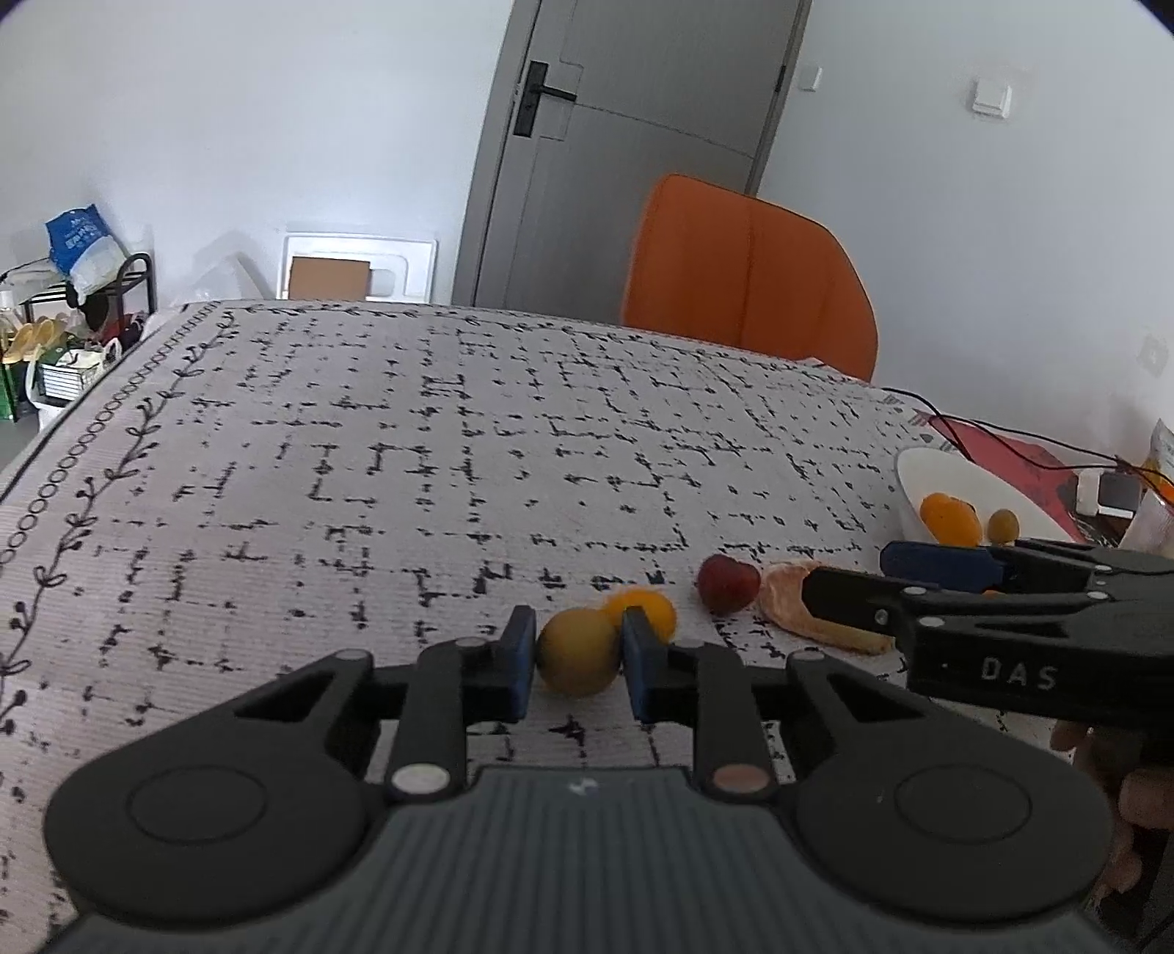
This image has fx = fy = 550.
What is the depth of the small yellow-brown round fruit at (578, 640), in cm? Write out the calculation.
Physical size ≈ 2.3 cm
Edge pixels: (578, 607), (578, 696)
Size in the image = 696 − 607 = 89 px
Distance from the camera = focal length × physical size ÷ size in the image = 550 × 2.3 ÷ 89 = 14.2 cm
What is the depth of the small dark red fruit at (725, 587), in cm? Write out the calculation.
Physical size ≈ 2.3 cm
Edge pixels: (716, 613), (736, 560)
Size in the image = √((736 − 716)² + (613 − 560)²) = 57 px
Distance from the camera = focal length × physical size ÷ size in the image = 550 × 2.3 ÷ 57 = 22.2 cm
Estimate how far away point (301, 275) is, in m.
1.37
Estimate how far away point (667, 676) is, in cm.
10.0
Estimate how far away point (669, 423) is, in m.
0.33
